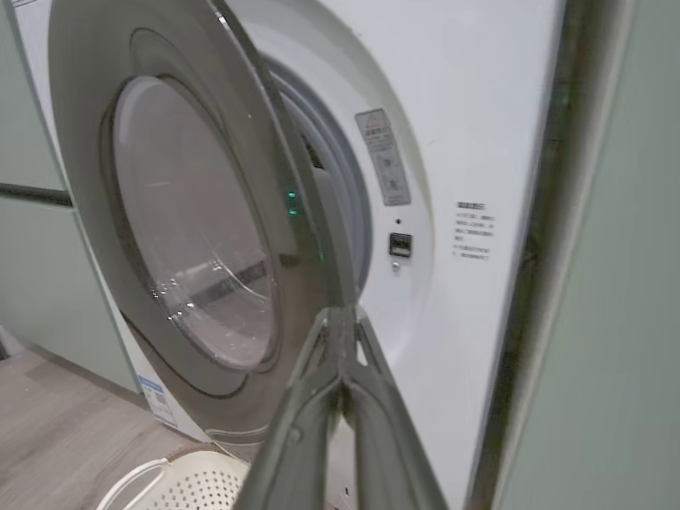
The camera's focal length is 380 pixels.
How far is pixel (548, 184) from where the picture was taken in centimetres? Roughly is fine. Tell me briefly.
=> The distance between the lens and pixel (548, 184) is 29 cm.
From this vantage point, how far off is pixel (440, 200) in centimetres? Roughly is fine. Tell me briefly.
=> The range from the camera to pixel (440, 200) is 30 cm.
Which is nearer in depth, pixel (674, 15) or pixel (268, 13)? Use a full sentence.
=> Of the two, pixel (674, 15) and pixel (268, 13), the one nearest the camera is pixel (674, 15).
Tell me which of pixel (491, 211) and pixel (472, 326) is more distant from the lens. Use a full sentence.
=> Looking at pixel (491, 211) and pixel (472, 326), the one further back is pixel (472, 326).
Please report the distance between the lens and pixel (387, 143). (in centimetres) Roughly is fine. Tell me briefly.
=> The depth at pixel (387, 143) is 32 cm.
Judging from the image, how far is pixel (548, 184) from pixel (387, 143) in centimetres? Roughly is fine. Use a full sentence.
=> A straight line from pixel (548, 184) to pixel (387, 143) would be 13 cm long.
